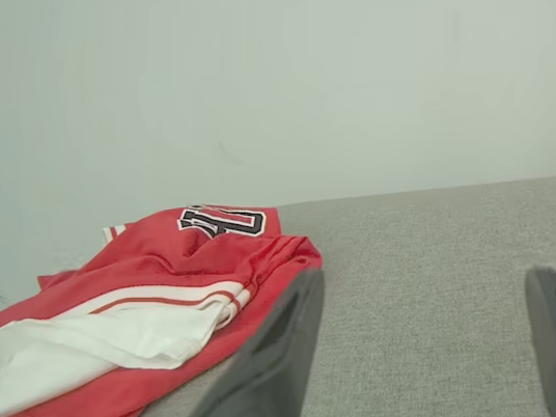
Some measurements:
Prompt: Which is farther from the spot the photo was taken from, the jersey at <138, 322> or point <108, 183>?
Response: point <108, 183>

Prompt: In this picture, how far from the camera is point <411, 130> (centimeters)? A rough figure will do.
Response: Estimated at 63cm.

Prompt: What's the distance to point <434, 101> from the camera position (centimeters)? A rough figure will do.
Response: 61cm, roughly.

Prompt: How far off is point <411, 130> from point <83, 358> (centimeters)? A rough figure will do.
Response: I'd say 46cm.

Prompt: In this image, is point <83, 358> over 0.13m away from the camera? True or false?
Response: True

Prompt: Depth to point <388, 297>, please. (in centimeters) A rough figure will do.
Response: Point <388, 297> sits about 32cm away.

